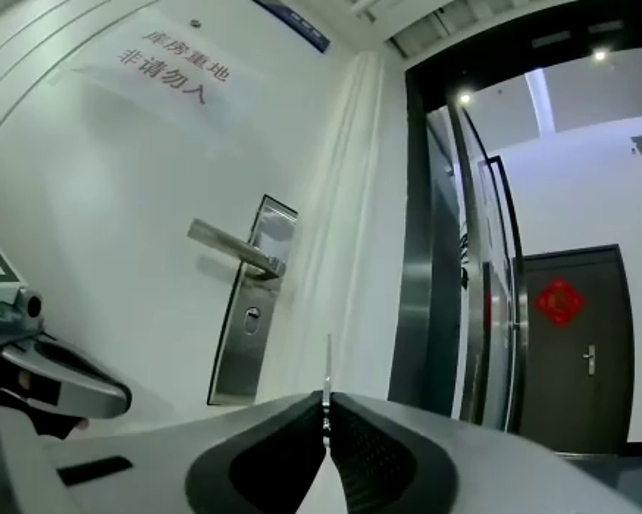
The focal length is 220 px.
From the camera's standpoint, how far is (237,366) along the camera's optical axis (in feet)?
0.899

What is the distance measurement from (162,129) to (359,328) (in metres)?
0.464

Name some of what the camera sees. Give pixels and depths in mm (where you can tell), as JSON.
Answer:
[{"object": "key", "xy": [328, 367]}, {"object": "lock plate", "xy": [249, 304], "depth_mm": 305}]

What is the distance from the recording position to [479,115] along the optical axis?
9.095 ft

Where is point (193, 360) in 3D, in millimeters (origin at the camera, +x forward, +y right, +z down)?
(249, -170, 131)

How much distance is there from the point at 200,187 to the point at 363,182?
1.068 feet

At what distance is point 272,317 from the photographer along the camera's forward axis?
0.322 meters

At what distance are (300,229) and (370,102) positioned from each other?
0.510 metres

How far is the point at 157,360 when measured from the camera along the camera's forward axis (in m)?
0.223

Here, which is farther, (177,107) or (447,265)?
(447,265)

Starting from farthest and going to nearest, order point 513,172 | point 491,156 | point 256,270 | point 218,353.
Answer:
point 513,172
point 491,156
point 256,270
point 218,353

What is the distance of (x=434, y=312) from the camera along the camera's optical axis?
0.471 m

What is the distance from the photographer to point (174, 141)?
0.950 ft

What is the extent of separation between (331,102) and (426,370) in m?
0.705

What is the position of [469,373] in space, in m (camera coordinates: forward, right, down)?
(0.364, 0.309, 0.234)

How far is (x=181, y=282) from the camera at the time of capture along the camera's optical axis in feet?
0.870

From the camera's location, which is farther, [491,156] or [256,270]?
[491,156]

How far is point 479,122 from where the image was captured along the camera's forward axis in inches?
109.27
